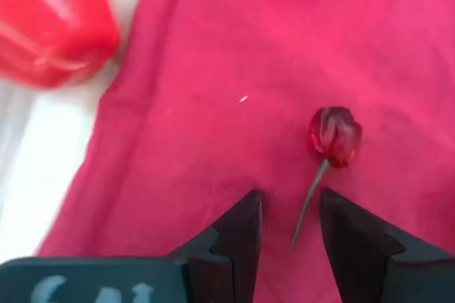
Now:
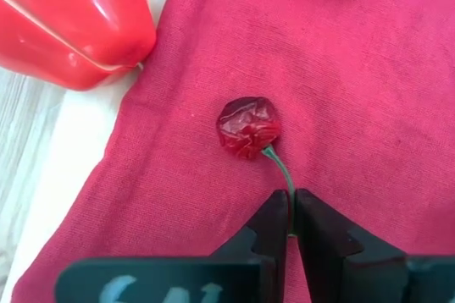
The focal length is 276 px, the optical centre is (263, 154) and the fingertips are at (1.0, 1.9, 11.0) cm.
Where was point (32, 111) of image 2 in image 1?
[3, 113]
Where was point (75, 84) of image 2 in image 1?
[40, 83]
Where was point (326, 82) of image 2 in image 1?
[307, 71]
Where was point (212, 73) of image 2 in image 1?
[188, 70]
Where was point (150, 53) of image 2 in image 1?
[122, 54]
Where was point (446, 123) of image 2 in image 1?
[428, 102]
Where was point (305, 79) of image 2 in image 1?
[284, 70]
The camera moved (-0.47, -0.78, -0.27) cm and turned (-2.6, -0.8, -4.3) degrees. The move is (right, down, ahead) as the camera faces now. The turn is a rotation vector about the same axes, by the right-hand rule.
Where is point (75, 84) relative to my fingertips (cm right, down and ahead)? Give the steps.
Match in image 1: (40, 83)
Lens distortion: small
Corrected for the turn = (40, 83) rotated by (2.6, 0.8, 4.3) degrees = (50, 54)
Disparity in y = 54 − 84 = -30 px
Pixels from centre = 54 − 154 = -100 px
Depth = (focal length × move down − pixels from centre × move ahead) ÷ disparity = (276 × (-0.78) − (-100) × (-0.27)) ÷ (-30) = (-215.28 − 27) ÷ (-30) = -242.28 ÷ (-30) = 8.1 cm
Right of the camera = (x − centre x) × depth ÷ focal length = (75 − 263) × 8.1 ÷ 276 = -5.5 cm
Down from the camera = (y − centre y) × depth ÷ focal length = (84 − 154) × 8.1 ÷ 276 = -2.1 cm
Offset = (right, down, depth) − fingertips = (-5.5, -2.1, 8.1) − (1.0, 1.9, 11.0) = (-6.5, -4.0, -2.9) cm
Between the fingers? no
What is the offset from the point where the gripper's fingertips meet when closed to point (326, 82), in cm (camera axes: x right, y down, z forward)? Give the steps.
Match in image 1: (307, 71)
Lens distortion: small
Corrected for the turn = (307, 71) rotated by (2.6, 0.8, 4.3) degrees = (318, 61)
Disparity in y = 61 − 82 = -21 px
Pixels from centre = 61 − 154 = -93 px
Depth = (focal length × move down − pixels from centre × move ahead) ÷ disparity = (276 × (-0.78) − (-93) × (-0.27)) ÷ (-21) = (-215.28 − 25.11) ÷ (-21) = -240.39 ÷ (-21) = 11.4 cm
Right of the camera = (x − centre x) × depth ÷ focal length = (326 − 263) × 11.4 ÷ 276 = 2.6 cm
Down from the camera = (y − centre y) × depth ÷ focal length = (82 − 154) × 11.4 ÷ 276 = -3.0 cm
Offset = (right, down, depth) − fingertips = (2.6, -3.0, 11.4) − (1.0, 1.9, 11.0) = (1.6, -4.9, 0.4) cm
Between the fingers? no
